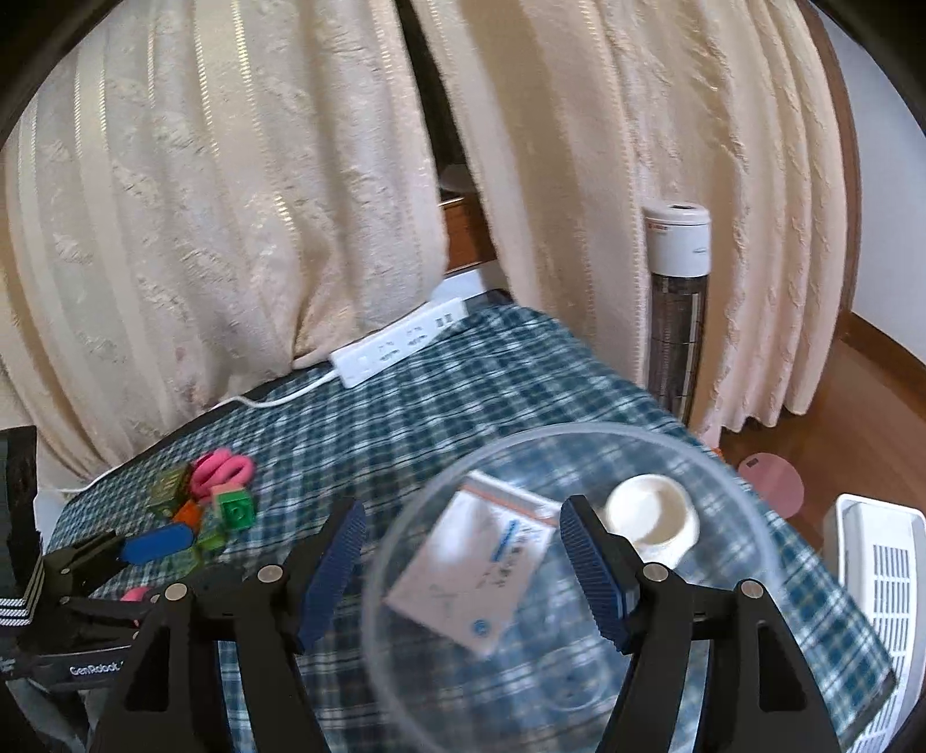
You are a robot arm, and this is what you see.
In a re-render with exponential distance fog, which would show weaker contrast, the white power strip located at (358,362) or the small white cap located at (651,511)?
[A] the white power strip
[B] the small white cap
[A]
If the small white cap located at (651,511) were nudged slightly to the right in the image, would the gap between it and the white power strip in the photo shrink?
[A] no
[B] yes
[A]
Between the small white cap located at (651,511) and the image centre, which has the smaller pixel x-coordinate, the object or the centre?
[A] the object
[B] the centre
[B]
